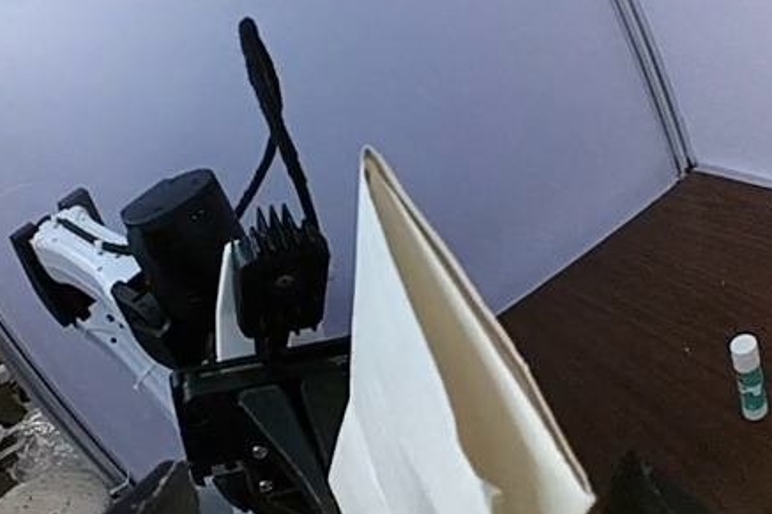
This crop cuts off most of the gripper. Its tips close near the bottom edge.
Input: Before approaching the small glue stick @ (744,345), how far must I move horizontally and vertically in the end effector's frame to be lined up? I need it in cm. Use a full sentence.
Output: Move the gripper 28.5 centimeters to the right and 20.7 centimeters down.
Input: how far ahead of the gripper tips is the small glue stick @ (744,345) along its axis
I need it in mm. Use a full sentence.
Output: The forward offset of the small glue stick @ (744,345) from the gripper's fingertips along the gripper's axis is 270 millimeters.
